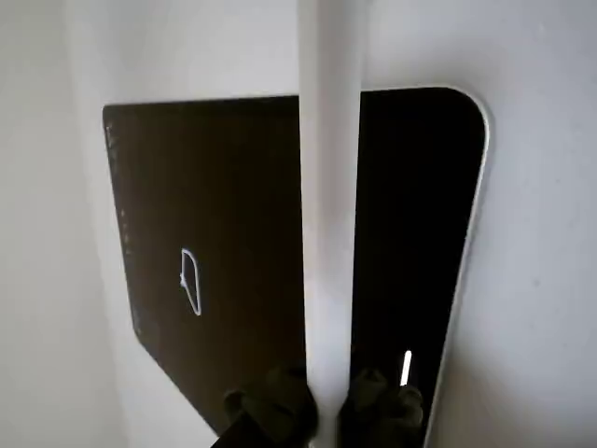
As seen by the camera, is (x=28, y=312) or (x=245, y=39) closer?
(x=245, y=39)

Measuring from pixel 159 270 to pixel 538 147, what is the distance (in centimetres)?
23.0

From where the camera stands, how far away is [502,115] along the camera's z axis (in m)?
0.073

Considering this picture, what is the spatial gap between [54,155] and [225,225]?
28.8 cm

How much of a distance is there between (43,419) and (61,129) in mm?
357

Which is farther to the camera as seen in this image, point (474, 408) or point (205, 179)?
point (205, 179)

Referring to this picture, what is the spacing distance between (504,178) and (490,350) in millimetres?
45

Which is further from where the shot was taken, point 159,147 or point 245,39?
point 159,147

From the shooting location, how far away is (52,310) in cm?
38.2

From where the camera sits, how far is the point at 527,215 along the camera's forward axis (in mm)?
74

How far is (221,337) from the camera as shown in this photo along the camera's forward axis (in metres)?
0.191

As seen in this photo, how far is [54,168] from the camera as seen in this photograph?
34.6cm

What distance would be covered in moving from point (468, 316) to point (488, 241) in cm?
2.2

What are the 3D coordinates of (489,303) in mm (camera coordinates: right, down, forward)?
(56, 15, 84)

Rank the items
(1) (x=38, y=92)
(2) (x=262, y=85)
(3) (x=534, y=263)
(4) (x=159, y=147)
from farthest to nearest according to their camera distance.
1. (1) (x=38, y=92)
2. (4) (x=159, y=147)
3. (2) (x=262, y=85)
4. (3) (x=534, y=263)

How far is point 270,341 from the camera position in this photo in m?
0.153

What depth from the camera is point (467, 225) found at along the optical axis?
0.082 m

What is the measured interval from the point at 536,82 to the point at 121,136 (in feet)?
0.810

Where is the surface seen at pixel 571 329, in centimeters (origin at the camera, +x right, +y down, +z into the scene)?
(6.7, 1.9, 7.2)

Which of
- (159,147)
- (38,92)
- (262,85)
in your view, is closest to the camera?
(262,85)

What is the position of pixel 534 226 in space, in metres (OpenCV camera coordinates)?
(0.059, -0.004, 0.073)

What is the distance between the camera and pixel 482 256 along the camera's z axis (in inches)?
3.24

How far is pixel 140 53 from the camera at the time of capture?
20.6 cm
